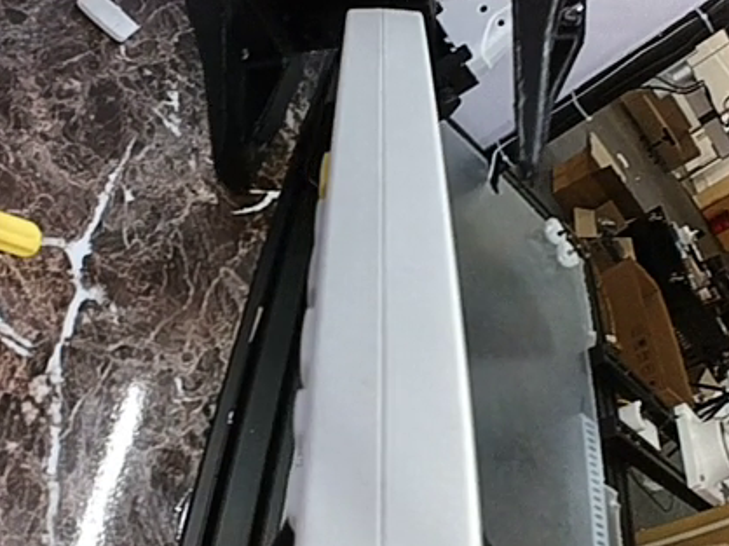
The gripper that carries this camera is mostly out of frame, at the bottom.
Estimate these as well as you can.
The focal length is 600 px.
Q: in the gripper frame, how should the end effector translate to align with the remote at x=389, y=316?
1mm to the right, 46mm up
